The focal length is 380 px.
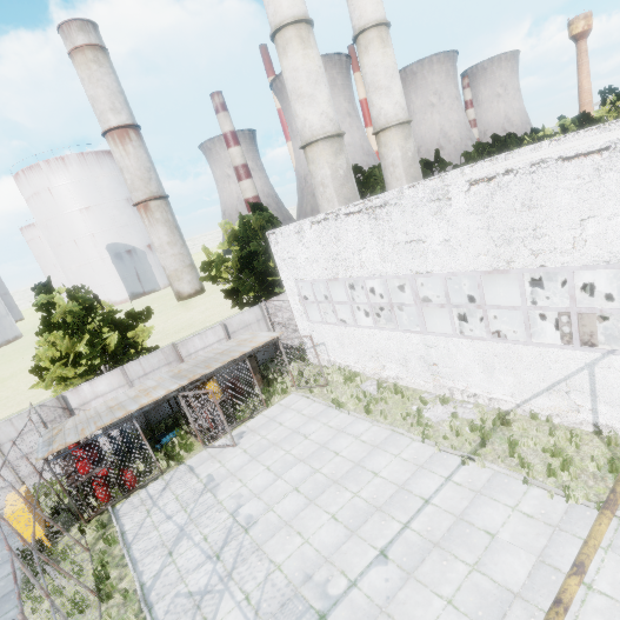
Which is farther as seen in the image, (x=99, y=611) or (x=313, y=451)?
(x=313, y=451)

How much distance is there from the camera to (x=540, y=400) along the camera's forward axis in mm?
11624

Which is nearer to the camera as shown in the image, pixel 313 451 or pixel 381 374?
pixel 313 451

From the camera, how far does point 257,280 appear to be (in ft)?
83.7

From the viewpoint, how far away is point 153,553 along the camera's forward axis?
11828mm

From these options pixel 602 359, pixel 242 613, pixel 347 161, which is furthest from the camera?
pixel 347 161

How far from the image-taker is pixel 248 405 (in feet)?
63.9

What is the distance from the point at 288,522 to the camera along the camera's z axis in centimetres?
1119

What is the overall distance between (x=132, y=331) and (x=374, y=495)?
54.6 ft

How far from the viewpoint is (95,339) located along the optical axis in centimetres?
2056

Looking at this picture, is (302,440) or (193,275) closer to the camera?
(302,440)

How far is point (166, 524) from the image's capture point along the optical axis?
1296cm

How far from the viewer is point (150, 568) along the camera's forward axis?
1128 cm

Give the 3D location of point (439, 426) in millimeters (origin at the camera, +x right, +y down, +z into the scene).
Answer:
(4706, 4226, 13183)

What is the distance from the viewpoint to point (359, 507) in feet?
35.6

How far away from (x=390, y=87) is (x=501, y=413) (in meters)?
23.9

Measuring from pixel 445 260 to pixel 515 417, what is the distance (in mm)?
5838

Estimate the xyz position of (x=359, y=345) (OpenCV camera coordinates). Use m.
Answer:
(2.45, 1.74, 18.14)

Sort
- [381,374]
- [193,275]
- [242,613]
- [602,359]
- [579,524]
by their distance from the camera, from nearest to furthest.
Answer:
1. [579,524]
2. [242,613]
3. [602,359]
4. [381,374]
5. [193,275]

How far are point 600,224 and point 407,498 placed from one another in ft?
28.8

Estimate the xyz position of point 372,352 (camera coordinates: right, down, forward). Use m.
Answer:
(2.98, 2.02, 17.56)

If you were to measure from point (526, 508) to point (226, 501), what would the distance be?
9467mm

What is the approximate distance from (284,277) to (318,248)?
402 centimetres
